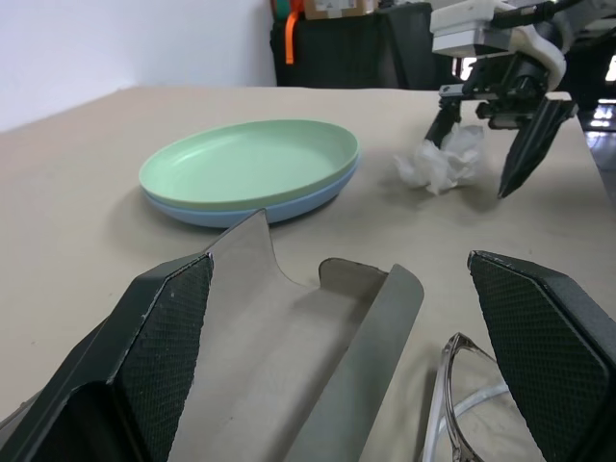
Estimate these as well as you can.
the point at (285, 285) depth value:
232 mm
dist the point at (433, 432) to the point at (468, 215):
175 mm
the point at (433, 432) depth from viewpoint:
151 mm
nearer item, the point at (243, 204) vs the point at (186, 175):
the point at (243, 204)
